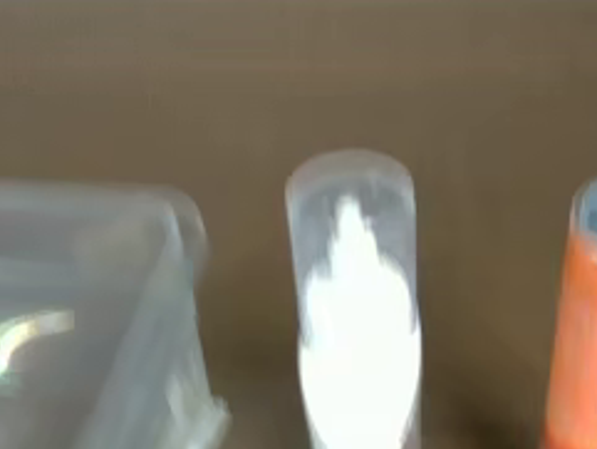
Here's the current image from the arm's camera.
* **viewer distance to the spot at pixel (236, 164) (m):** 0.447
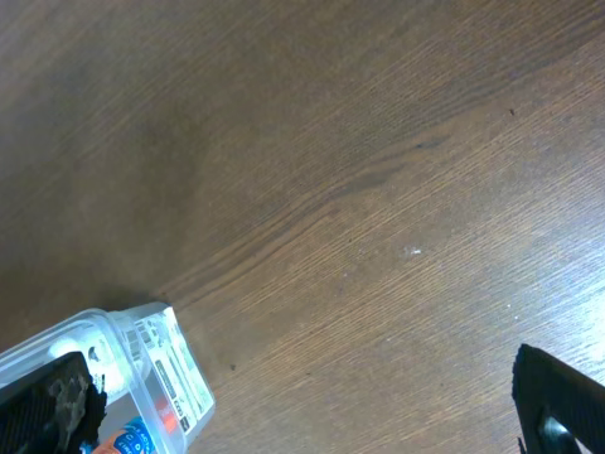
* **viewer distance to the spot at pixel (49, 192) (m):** 0.387
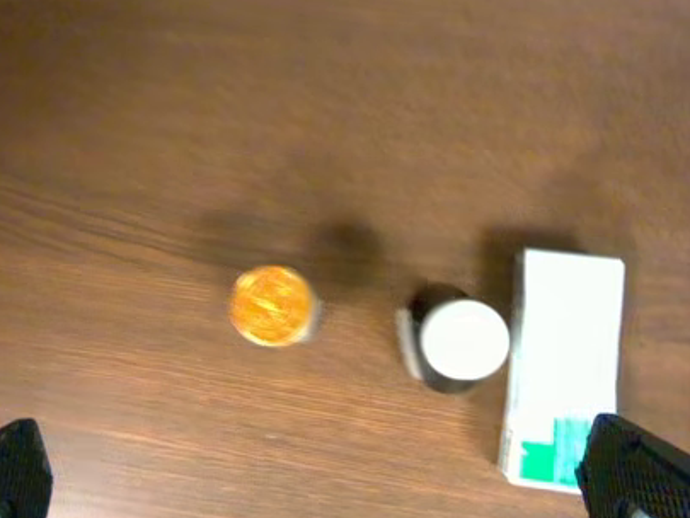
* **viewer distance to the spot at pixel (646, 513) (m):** 0.081
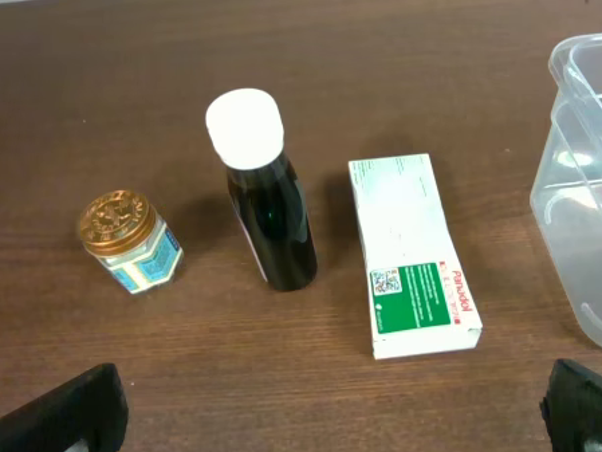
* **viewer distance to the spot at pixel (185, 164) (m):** 0.339
